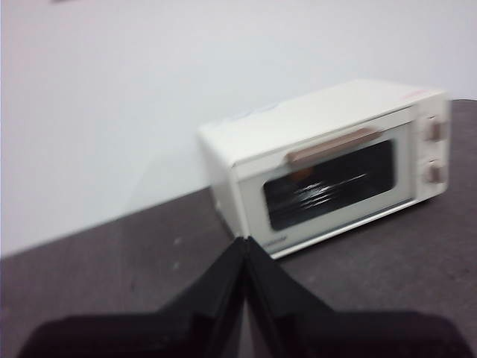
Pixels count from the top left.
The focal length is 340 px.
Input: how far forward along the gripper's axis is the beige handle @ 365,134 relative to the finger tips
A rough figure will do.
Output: Close to 36 cm.
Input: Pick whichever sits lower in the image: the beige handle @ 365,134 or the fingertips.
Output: The fingertips are lower in the image.
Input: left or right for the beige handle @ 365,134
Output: Right, that's it.
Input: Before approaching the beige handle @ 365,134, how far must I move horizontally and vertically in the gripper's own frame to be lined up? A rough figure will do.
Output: It's 17 cm to the right and 4 cm down in the gripper's frame.
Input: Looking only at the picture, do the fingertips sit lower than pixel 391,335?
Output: No.
